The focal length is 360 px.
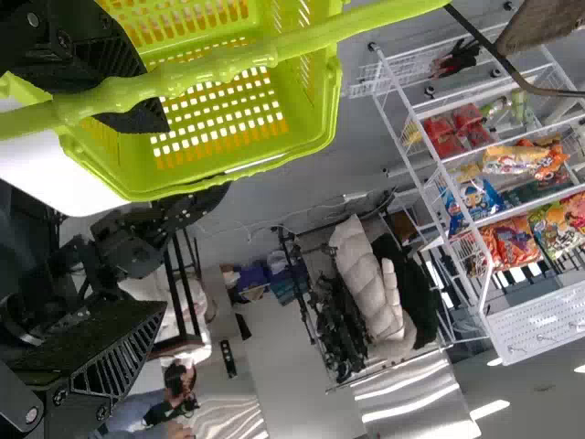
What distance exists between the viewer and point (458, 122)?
1.63 m

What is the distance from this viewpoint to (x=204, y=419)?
3.43 metres

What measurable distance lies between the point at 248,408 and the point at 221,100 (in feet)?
12.04

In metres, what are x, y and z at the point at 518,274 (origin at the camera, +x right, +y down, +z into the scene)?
(3.753, 0.973, 5.886)

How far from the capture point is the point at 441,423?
3.39m

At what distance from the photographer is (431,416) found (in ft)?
11.17

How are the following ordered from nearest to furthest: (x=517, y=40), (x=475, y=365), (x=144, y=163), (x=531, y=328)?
(x=144, y=163)
(x=517, y=40)
(x=531, y=328)
(x=475, y=365)

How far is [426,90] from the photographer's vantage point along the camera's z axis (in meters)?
2.08

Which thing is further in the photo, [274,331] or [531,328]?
[274,331]

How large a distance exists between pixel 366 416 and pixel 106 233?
12.043ft

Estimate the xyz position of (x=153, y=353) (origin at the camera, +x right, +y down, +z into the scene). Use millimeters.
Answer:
(-630, 625, 1623)

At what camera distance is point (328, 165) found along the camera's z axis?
105.64 inches

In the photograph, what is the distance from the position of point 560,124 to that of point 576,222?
0.43 m

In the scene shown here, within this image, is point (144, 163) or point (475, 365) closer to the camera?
point (144, 163)

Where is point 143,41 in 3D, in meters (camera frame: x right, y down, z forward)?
(-0.188, -0.221, 0.450)

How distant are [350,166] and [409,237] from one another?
4.705 ft

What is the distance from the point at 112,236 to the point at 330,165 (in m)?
2.35

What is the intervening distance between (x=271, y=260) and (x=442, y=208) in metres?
2.85

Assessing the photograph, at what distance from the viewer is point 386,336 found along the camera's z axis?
3.25 meters

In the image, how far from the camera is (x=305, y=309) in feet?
11.51

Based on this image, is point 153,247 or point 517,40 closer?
point 153,247

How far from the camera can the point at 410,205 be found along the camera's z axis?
3.95 m

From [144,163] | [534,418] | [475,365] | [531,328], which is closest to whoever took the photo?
[144,163]
